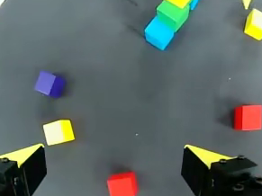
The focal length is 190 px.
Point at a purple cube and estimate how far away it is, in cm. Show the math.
Pixel: (49, 84)
Opposite edges: (46, 95), (54, 73)
Size in pixels = sqrt((54 - 46)^2 + (95 - 73)^2) = 23 px
Actual size: about 3.4 cm
Depth = focal length * actual size / size in pixels = 190 * 3.4 / 23 = 28.1 cm
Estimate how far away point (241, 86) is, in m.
0.219
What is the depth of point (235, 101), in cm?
21.8
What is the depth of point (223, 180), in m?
0.060
